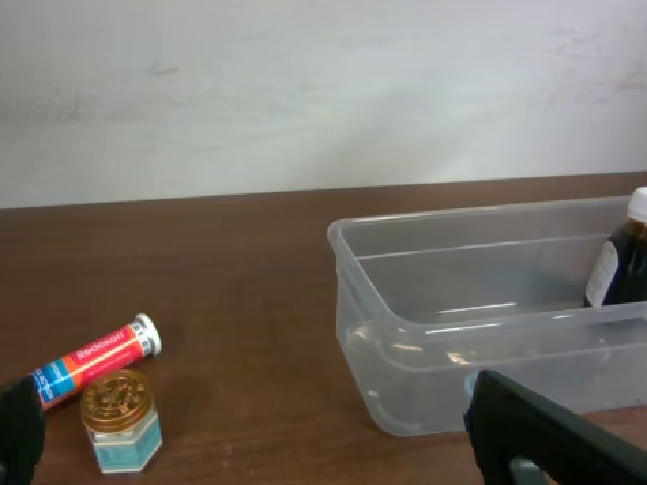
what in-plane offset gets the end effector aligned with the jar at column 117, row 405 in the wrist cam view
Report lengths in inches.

left 3.1 in; down 4.7 in

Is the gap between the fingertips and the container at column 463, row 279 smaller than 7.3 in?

no

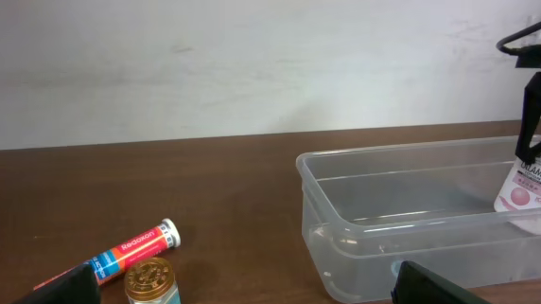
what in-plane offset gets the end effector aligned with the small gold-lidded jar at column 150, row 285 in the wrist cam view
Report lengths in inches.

left 3.2 in; down 5.0 in

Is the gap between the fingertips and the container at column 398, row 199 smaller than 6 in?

no

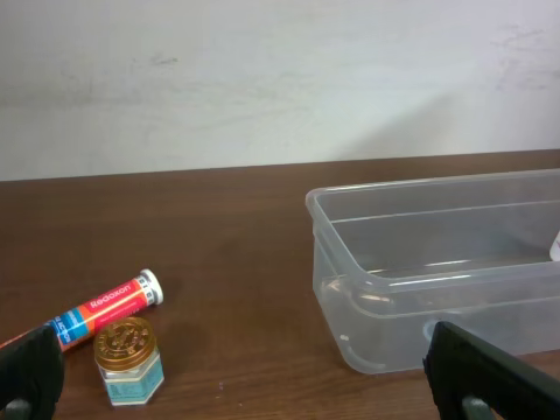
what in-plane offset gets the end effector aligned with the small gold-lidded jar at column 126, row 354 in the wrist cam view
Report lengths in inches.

left 3.1 in; down 4.6 in

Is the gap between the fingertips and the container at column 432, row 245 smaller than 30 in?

yes

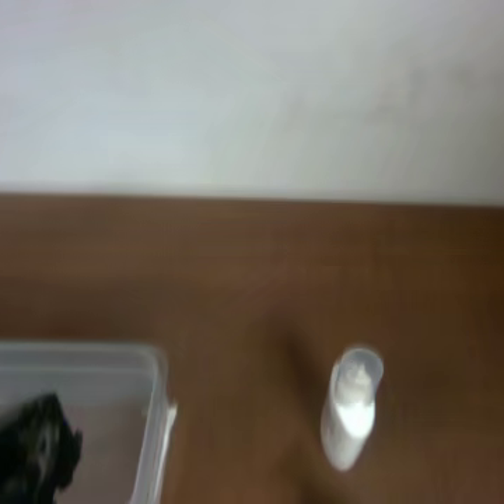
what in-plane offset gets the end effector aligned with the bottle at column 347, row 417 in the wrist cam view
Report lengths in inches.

right 1.8 in; down 7.1 in

